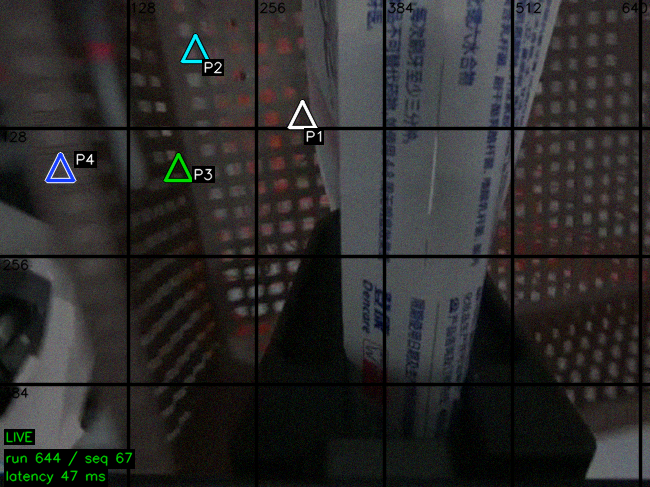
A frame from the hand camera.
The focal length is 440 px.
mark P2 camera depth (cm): 22.9
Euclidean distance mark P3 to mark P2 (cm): 6.1
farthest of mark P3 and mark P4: mark P3
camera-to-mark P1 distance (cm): 24.4
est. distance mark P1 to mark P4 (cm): 12.3
